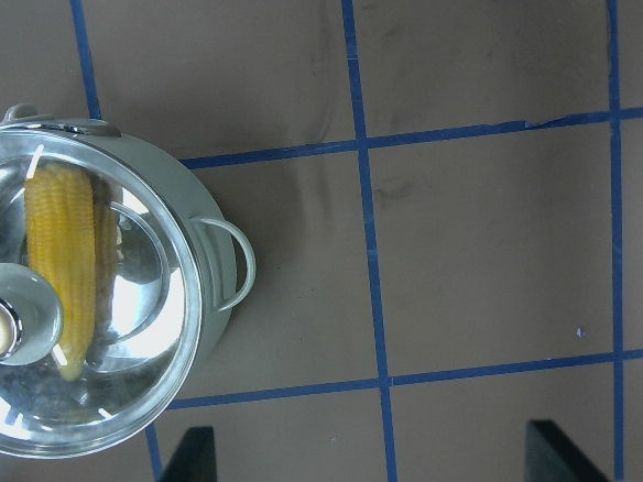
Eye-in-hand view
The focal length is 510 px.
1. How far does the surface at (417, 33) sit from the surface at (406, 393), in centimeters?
35cm.
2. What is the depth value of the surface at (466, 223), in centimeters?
48cm.
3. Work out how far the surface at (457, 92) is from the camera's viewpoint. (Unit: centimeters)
46cm.
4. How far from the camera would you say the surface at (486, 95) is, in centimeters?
46cm.
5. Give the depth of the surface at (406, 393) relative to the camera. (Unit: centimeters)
51cm.
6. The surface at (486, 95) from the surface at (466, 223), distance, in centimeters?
12cm.
